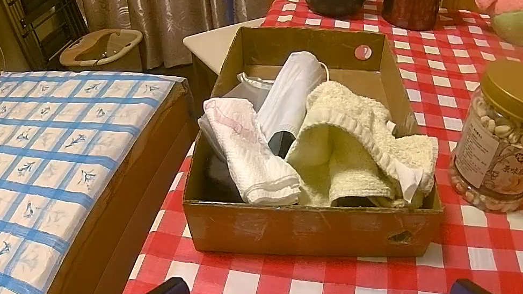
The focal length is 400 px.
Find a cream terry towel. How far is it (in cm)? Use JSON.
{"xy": [347, 151], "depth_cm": 33.6}
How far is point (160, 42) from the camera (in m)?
1.92
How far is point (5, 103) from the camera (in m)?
1.01
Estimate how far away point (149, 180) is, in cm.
99.5
